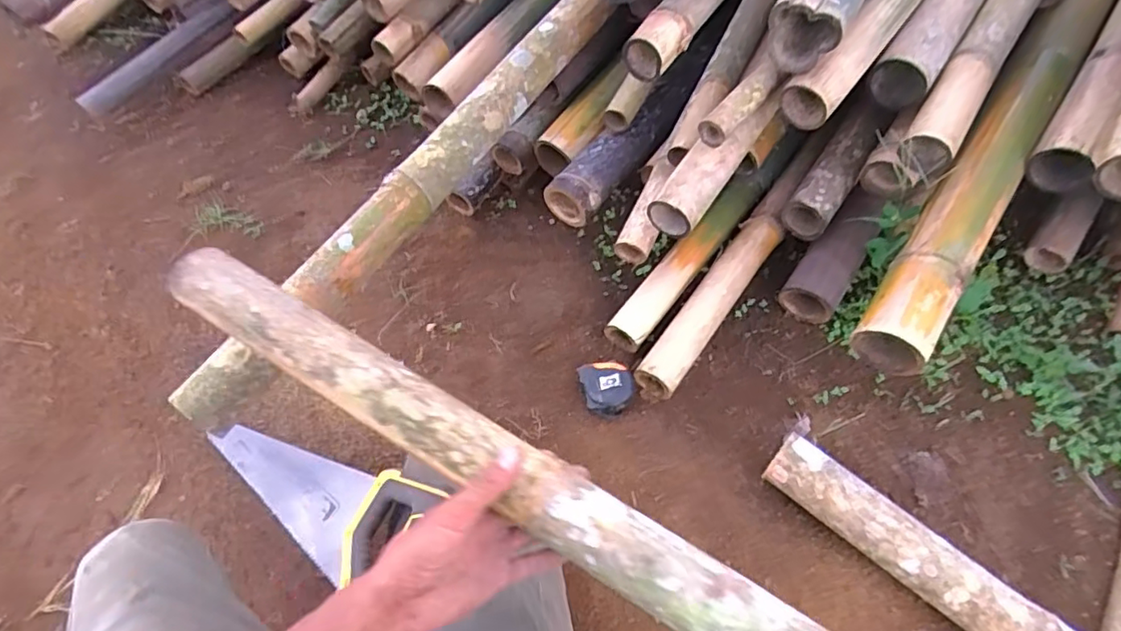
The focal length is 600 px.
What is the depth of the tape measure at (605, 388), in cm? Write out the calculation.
Edges: (581, 388), (635, 388)
Real span ≈ 7.4 cm
Apparent span = 635 - 581 = 54 px
Depth = focal length · real span / apparent span = 600 · 7.4 / 54 = 82.2 cm
